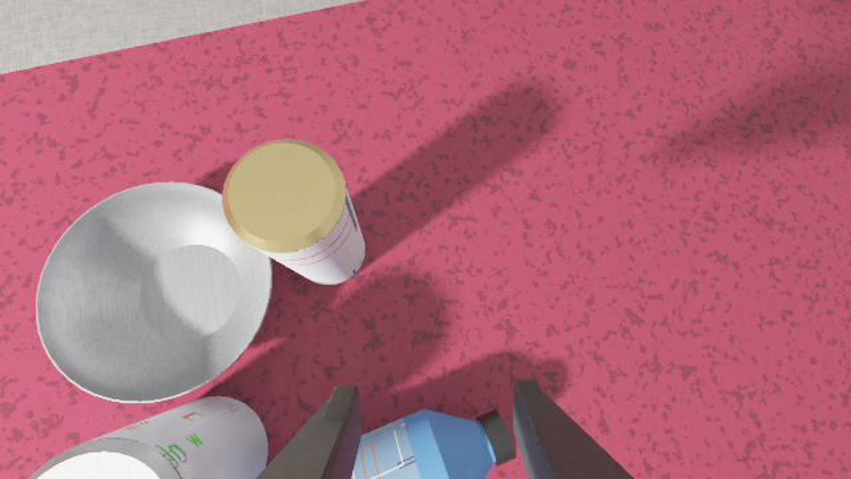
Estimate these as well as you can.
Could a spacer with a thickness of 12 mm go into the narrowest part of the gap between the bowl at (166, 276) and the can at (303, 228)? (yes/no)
no
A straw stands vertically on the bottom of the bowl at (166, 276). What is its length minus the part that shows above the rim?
roughly 41 mm
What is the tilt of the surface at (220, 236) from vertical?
roughly 54 deg
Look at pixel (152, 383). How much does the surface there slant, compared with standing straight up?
roughly 36 deg
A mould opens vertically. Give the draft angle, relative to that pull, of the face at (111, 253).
roughly 46 deg
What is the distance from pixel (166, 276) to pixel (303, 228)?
roughly 183 mm
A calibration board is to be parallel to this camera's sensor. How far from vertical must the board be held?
roughly 76 deg
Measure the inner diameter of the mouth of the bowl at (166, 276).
roughly 136 mm
